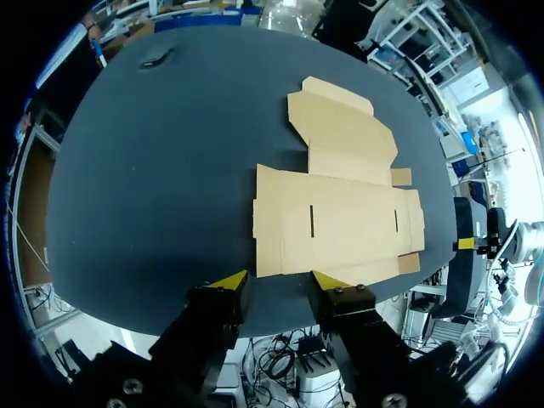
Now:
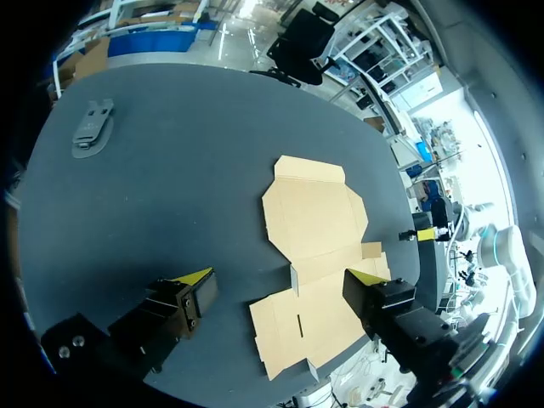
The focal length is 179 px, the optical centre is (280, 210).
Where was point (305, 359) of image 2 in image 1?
[310, 273]
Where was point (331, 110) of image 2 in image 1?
[363, 67]
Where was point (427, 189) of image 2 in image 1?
[472, 192]
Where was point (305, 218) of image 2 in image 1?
[329, 122]
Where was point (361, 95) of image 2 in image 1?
[410, 84]
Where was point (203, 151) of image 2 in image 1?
[244, 68]
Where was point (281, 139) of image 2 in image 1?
[313, 71]
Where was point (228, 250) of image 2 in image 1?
[251, 124]
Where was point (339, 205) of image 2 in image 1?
[366, 127]
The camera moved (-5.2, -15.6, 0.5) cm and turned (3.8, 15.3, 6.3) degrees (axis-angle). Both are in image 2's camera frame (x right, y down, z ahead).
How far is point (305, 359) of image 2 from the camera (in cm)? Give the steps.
Match in image 1: (310, 273)
Lens distortion: too large to triangulate
Depth by eye ~ 22.6 cm
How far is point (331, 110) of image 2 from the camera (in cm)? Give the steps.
Match in image 1: (363, 67)
Lens distortion: too large to triangulate
Depth by eye ~ 48.1 cm
